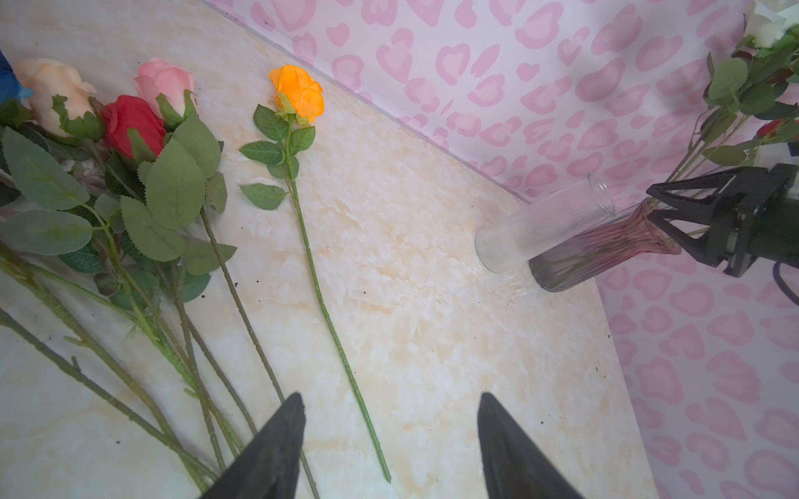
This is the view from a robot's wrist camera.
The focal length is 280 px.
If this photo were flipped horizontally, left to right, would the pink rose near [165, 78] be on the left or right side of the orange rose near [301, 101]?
right

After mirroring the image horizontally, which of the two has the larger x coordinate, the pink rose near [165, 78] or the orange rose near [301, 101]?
the pink rose

